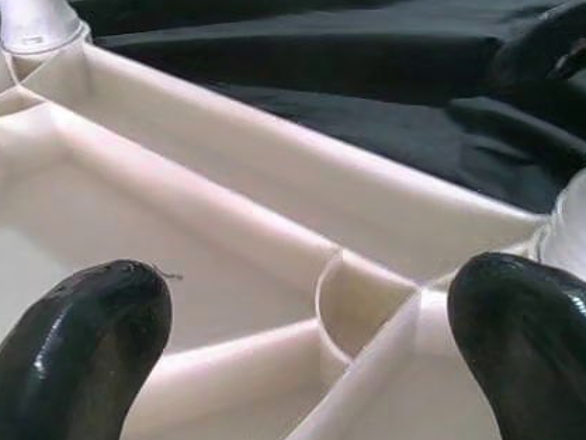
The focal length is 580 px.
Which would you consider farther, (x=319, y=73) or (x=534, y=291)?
(x=319, y=73)

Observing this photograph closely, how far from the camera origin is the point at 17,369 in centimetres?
5.9

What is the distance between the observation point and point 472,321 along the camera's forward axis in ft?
0.30

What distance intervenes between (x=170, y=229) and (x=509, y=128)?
0.682ft

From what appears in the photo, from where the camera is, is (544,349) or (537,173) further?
(537,173)

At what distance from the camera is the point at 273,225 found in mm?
237

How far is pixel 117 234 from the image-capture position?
256 millimetres

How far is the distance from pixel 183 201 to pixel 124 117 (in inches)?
4.11

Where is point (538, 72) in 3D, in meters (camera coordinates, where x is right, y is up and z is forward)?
(0.111, 0.067, 0.263)

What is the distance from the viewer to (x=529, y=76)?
26.3 centimetres

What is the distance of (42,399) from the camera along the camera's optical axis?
0.06 metres

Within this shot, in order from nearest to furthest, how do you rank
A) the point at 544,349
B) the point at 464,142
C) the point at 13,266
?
the point at 544,349 → the point at 13,266 → the point at 464,142

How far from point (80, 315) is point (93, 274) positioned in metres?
0.02

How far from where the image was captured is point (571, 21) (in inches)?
10.14

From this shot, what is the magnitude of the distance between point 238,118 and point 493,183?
14.0 centimetres

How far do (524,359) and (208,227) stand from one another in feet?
0.62

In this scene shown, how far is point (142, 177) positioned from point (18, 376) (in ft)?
0.74

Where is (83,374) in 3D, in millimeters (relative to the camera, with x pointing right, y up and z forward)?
(-25, -18, 64)

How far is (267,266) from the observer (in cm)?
23.5

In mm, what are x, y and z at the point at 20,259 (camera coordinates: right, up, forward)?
(-124, -18, 244)

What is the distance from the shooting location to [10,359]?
6.1cm

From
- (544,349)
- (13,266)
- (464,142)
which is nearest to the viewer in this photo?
(544,349)
